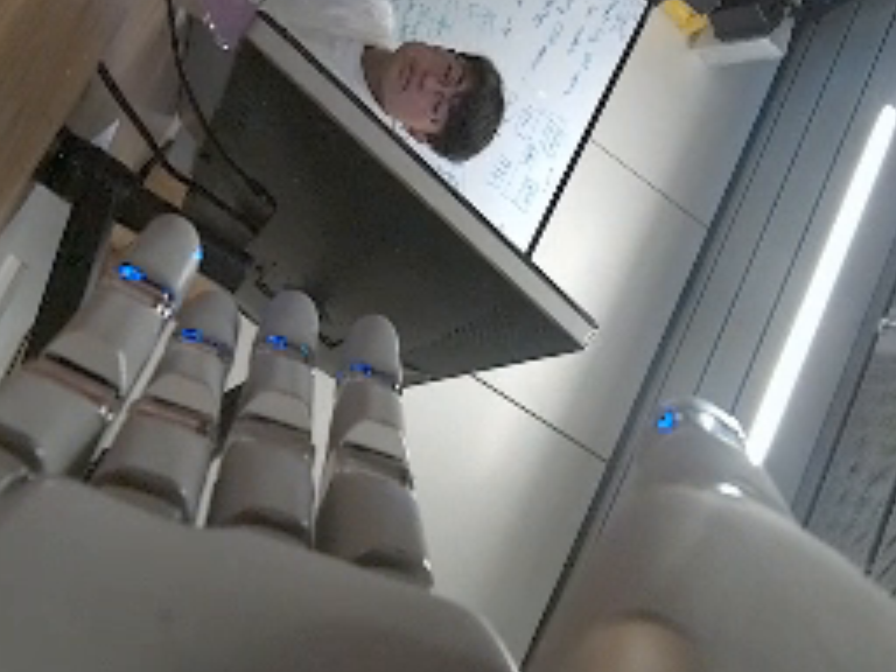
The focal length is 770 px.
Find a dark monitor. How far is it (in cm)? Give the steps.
Position in the image: (376, 239)
Endpoints: (212, 114), (477, 369)
Span in pixels = √((477 - 212)² + (369 - 114)²) = 368 px
Physical span ≈ 34.1 cm
Distance from the camera = focal length · physical span / span in pixels = 770 · 34.1 / 368 = 71.4 cm
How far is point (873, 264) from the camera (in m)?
2.037
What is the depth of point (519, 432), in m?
2.553
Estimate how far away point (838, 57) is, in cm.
272.1
